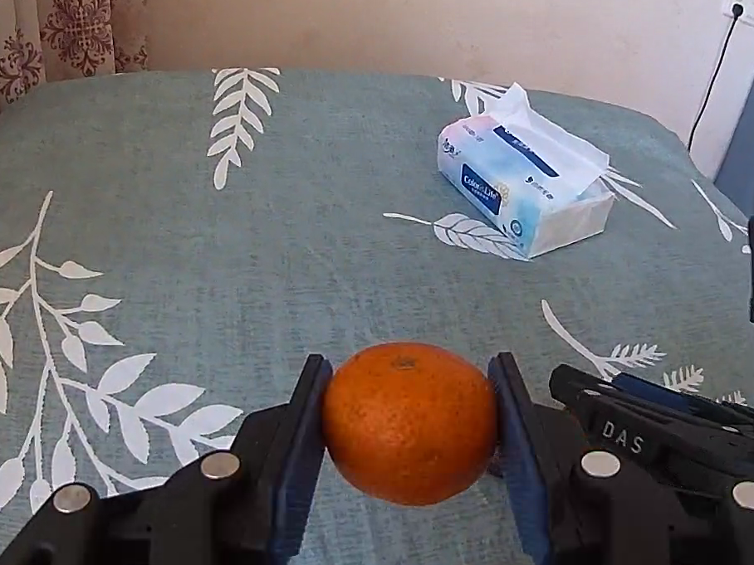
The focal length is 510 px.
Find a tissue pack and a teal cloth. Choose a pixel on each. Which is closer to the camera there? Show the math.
Tissue pack: pixel (522, 183), depth ≈ 36.7 cm
Teal cloth: pixel (149, 271), depth ≈ 29.7 cm
Depths: 29.7 < 36.7
Closer: teal cloth
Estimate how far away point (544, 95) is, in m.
0.564
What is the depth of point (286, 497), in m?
0.074
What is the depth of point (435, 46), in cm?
111.8
